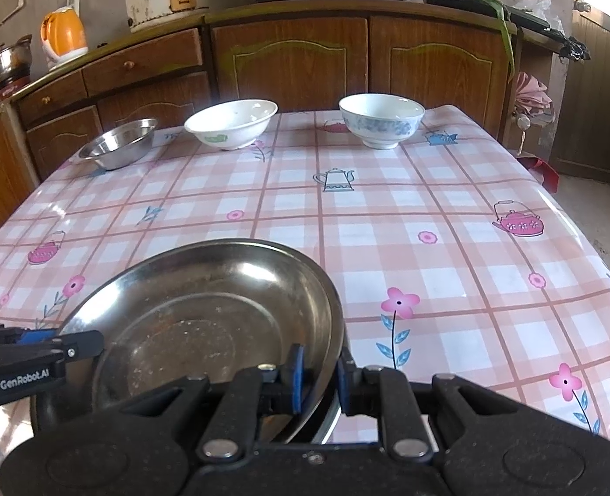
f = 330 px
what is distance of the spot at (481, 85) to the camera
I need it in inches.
26.6 inches

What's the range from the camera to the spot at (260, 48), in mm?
682 millimeters

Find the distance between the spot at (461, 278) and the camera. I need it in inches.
10.2 inches

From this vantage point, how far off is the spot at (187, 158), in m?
0.498 meters

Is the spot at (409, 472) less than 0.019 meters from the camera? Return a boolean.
false

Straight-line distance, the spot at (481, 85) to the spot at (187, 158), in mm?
722 millimeters

